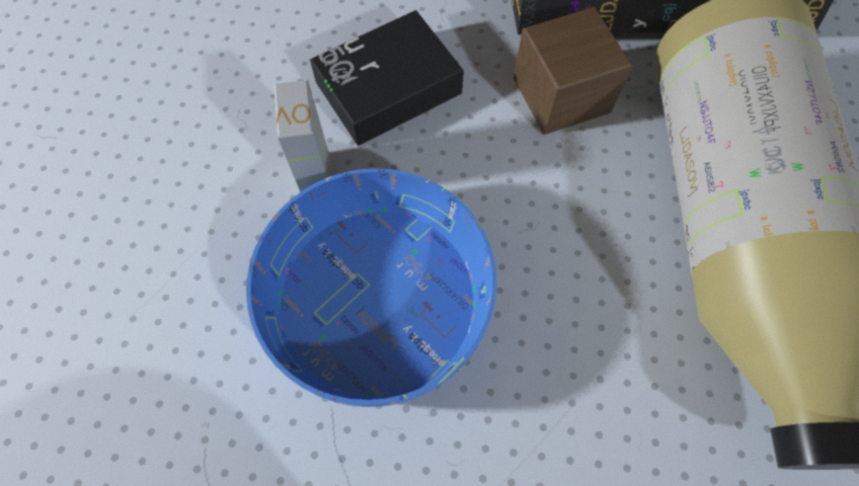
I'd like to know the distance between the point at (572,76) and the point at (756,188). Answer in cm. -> around 9.0 cm
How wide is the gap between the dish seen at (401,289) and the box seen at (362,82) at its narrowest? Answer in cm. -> around 3.0 cm
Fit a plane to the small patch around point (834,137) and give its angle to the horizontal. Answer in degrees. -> around 23°
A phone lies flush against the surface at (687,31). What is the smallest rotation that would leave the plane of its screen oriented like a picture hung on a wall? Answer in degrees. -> around 31°
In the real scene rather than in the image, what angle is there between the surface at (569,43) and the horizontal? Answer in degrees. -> around 0°
